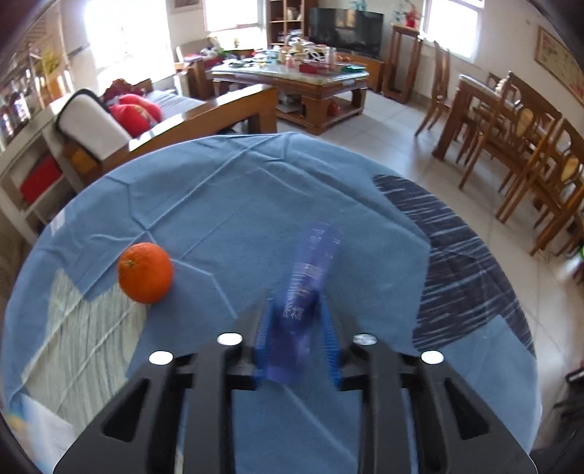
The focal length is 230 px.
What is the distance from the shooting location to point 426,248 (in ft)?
0.46

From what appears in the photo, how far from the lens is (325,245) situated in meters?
0.13

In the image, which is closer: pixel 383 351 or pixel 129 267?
pixel 383 351

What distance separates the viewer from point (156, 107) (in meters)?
1.11

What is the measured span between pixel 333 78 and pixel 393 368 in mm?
1804

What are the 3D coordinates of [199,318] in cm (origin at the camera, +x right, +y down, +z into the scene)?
(-5.5, 4.4, 11.9)

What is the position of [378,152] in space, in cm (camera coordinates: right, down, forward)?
(63.8, -68.4, 152.0)

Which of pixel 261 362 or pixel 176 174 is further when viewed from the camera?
pixel 176 174

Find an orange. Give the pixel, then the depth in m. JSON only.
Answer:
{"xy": [145, 272], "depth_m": 0.110}

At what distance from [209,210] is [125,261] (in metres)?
0.08

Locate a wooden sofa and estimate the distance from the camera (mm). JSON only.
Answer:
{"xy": [175, 120], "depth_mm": 635}

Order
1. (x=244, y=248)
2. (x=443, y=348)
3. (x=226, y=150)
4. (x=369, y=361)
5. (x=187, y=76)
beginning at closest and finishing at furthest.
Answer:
(x=369, y=361), (x=443, y=348), (x=244, y=248), (x=226, y=150), (x=187, y=76)

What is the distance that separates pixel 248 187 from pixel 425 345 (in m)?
0.17

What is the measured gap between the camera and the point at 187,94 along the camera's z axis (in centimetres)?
211.3

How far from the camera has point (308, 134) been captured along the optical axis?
1.62 metres

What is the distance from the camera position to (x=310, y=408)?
0.09 m

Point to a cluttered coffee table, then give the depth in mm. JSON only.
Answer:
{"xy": [292, 76], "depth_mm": 1325}

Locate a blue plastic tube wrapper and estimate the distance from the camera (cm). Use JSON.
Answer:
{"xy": [310, 269], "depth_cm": 12.2}

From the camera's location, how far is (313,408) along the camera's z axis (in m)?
0.09

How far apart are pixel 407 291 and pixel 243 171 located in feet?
0.53

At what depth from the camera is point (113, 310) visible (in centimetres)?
11.7
